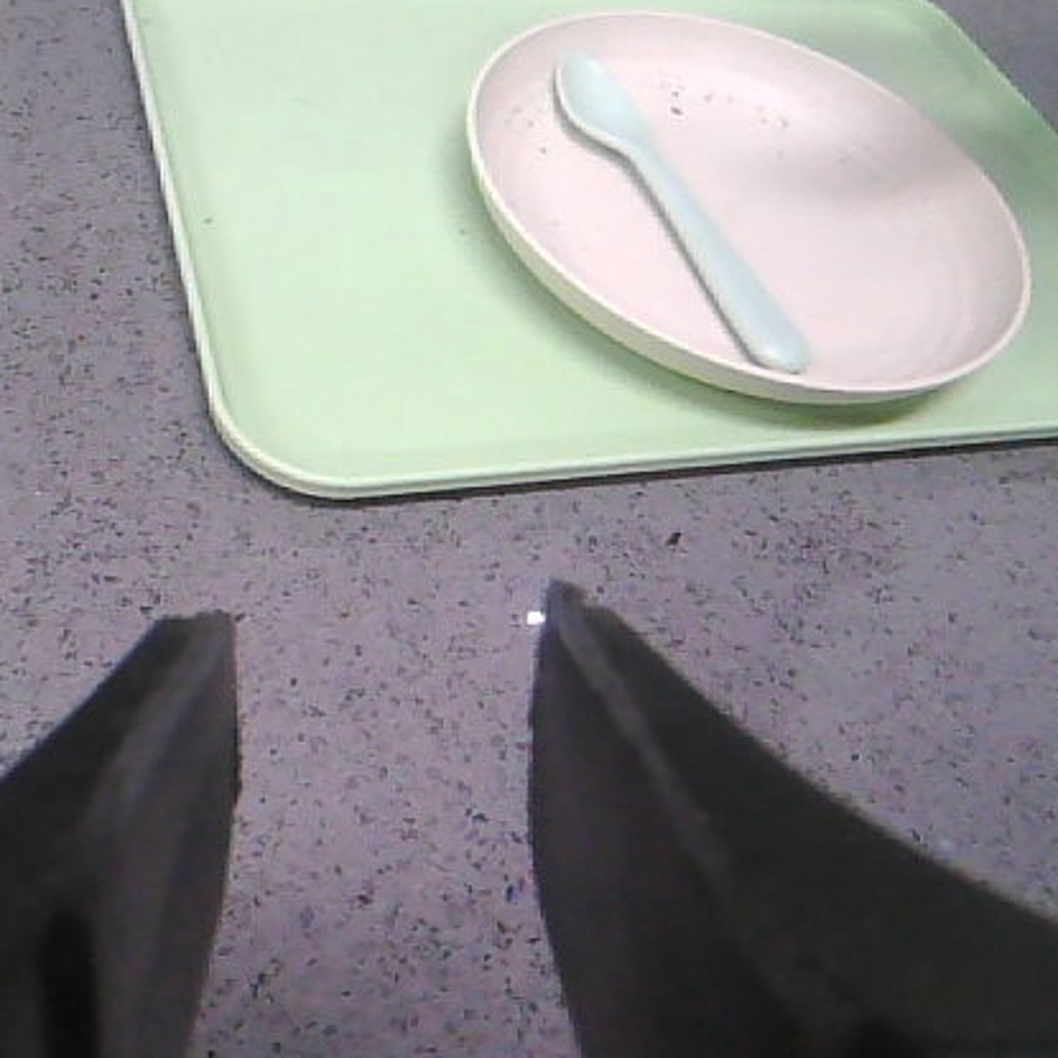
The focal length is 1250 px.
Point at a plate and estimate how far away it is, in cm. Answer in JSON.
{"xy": [855, 207], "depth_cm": 47.3}
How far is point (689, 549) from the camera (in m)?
0.354
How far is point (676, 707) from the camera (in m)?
0.094
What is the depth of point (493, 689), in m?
0.310
